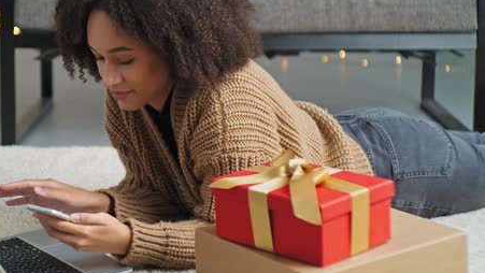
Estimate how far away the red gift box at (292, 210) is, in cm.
261.4
